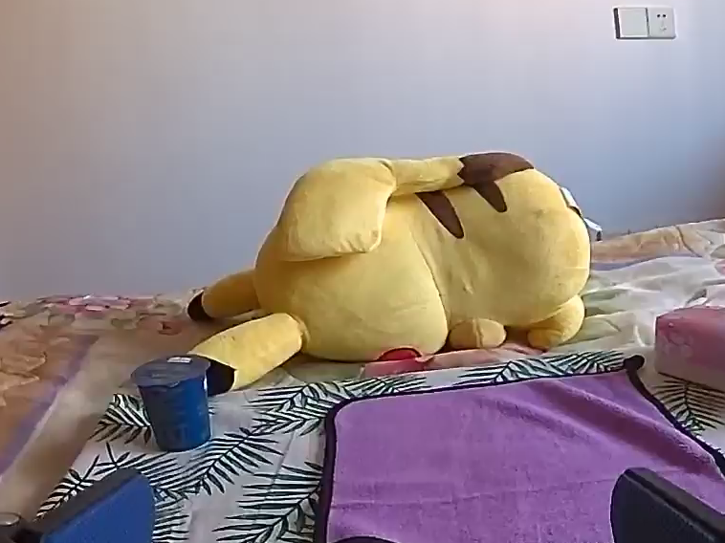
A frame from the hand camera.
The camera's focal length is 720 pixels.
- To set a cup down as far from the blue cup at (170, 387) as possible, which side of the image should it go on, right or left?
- Right.
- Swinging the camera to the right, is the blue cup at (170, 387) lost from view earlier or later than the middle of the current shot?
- Earlier.
